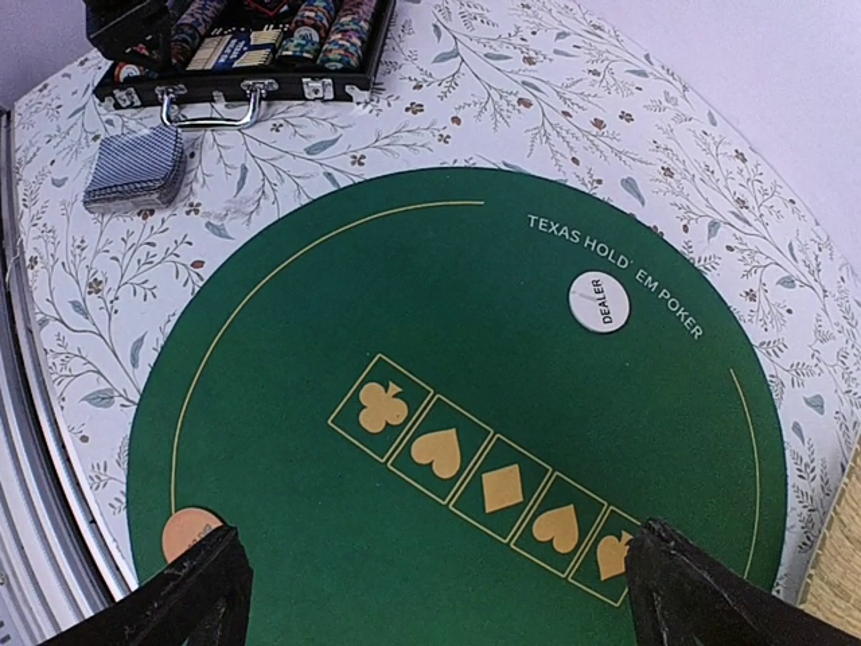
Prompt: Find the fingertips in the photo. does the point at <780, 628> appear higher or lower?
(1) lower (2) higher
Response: 1

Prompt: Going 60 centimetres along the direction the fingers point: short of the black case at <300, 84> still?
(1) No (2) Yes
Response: 1

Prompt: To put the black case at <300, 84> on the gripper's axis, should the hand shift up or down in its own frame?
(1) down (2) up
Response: 2

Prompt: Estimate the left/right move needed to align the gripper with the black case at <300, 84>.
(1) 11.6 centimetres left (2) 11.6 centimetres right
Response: 1

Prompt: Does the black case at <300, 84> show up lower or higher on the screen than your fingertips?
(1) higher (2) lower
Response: 1

